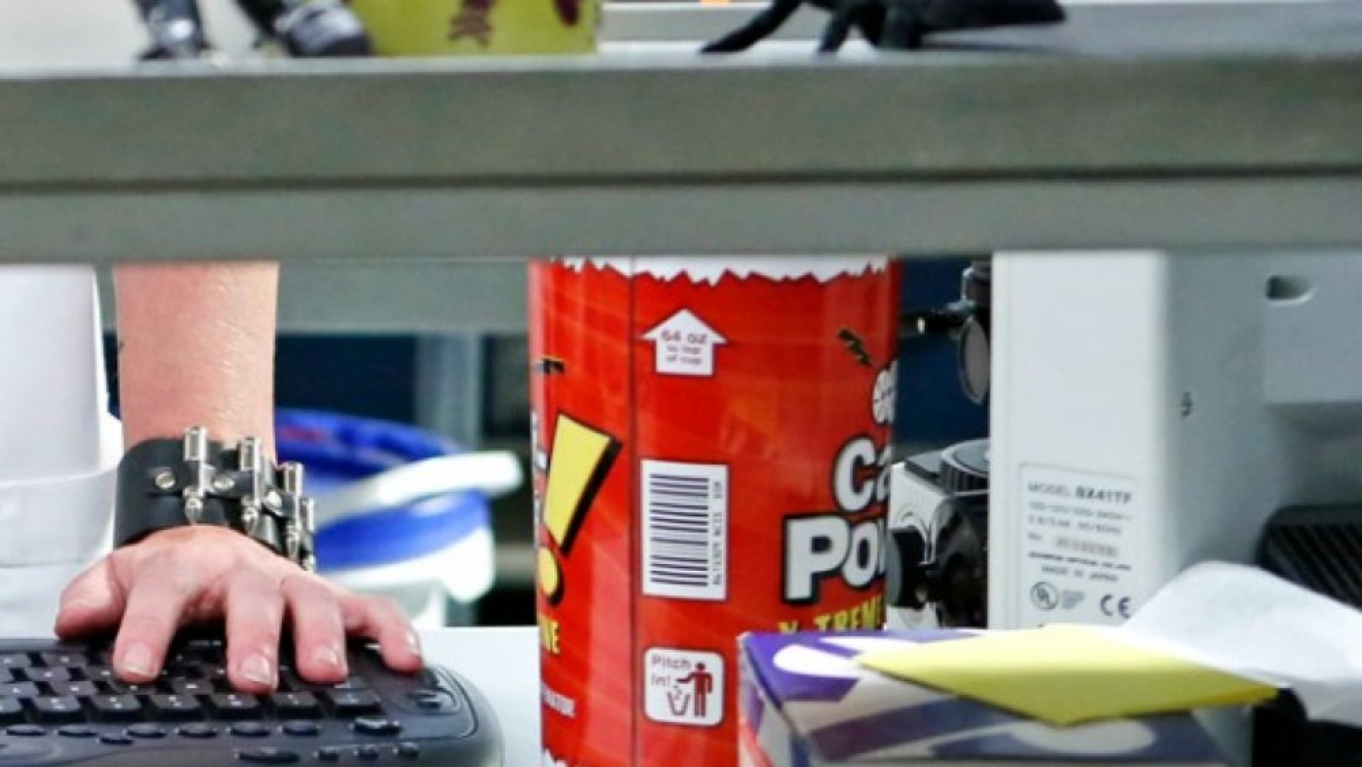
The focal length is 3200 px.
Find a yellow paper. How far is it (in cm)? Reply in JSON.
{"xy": [1065, 675], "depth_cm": 79.2}
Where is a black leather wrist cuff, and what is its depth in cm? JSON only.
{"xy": [214, 493], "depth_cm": 111.0}
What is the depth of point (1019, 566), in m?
0.921
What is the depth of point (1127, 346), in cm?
89.4
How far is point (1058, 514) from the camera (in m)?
0.910
